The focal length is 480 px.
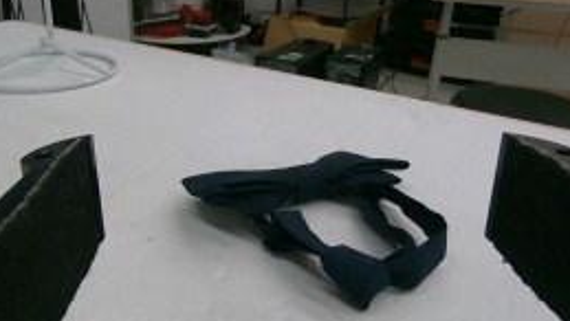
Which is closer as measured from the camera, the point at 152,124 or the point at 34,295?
the point at 34,295

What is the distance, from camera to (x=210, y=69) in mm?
472

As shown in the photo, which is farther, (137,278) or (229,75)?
(229,75)

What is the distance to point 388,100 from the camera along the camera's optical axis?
419 mm

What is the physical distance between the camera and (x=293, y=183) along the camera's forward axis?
9.40 inches

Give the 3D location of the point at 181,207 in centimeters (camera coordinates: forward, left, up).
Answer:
(24.2, 5.3, -2.4)

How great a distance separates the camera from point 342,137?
1.107ft

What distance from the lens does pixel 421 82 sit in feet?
9.02

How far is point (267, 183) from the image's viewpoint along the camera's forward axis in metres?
0.23

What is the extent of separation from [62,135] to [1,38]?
1.094 feet

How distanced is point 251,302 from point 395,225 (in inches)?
3.54

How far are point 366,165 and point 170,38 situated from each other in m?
2.87

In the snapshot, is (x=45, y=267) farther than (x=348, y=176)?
No

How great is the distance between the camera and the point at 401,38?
9.164 feet

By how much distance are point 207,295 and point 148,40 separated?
9.769 ft

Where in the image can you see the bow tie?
(318, 198)

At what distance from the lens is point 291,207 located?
9.84 inches

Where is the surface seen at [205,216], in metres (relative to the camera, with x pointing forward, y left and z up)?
(0.237, 0.040, -0.028)
